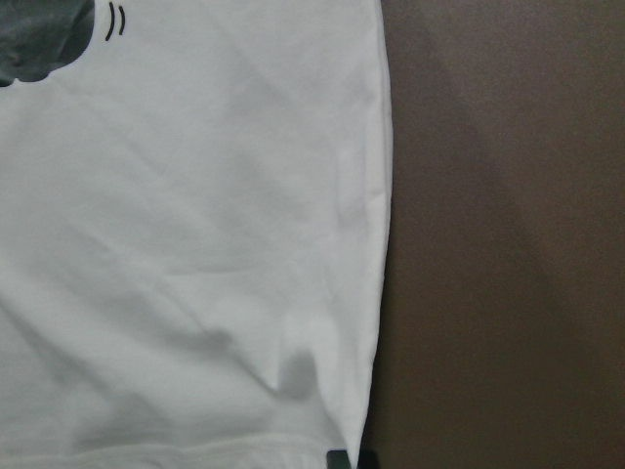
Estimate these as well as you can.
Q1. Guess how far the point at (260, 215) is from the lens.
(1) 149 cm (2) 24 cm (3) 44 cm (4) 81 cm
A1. 2

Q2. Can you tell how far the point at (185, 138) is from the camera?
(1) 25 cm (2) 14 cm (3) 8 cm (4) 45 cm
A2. 1

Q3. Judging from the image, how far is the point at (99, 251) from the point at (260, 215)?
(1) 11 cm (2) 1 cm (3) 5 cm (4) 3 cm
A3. 1

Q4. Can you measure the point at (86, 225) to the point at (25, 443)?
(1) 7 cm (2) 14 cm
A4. 2

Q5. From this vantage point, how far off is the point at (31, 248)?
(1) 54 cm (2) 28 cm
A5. 2

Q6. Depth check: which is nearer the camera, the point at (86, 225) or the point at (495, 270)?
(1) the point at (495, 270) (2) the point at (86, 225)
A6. 1

